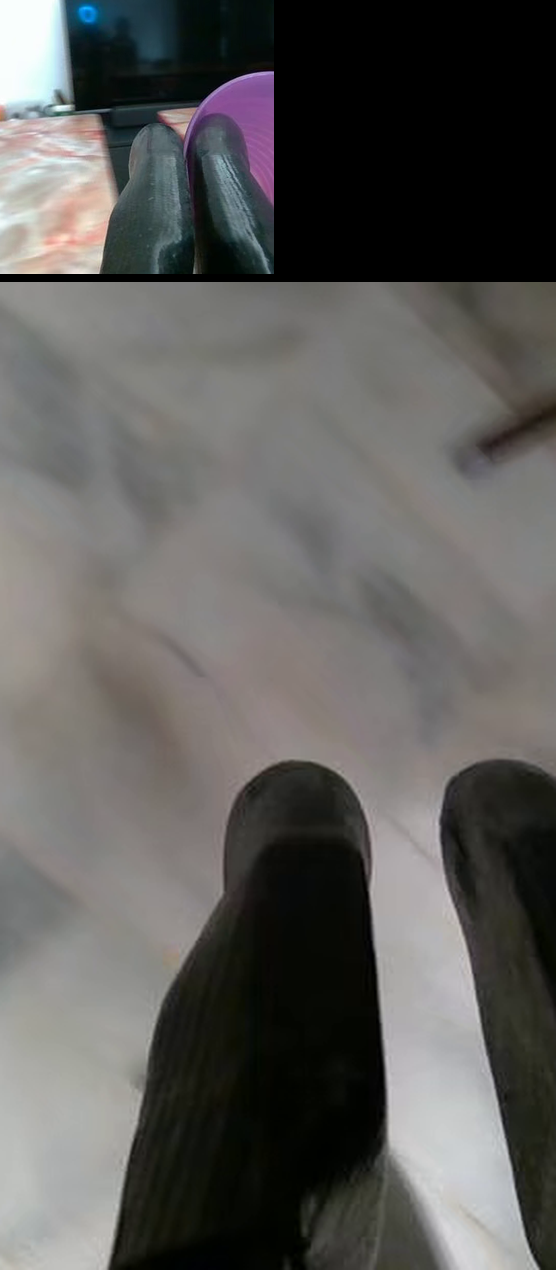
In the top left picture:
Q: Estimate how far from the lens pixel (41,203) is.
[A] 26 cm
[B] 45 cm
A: [B] 45 cm
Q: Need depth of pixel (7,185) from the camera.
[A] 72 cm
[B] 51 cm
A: [B] 51 cm
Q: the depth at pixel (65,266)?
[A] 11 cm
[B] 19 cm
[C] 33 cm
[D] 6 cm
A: [C] 33 cm
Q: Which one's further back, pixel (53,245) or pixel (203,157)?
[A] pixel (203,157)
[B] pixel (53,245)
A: [B] pixel (53,245)
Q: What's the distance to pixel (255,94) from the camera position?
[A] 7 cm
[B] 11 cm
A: [B] 11 cm
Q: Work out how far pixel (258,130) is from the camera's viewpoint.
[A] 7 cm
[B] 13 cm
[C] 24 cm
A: [B] 13 cm
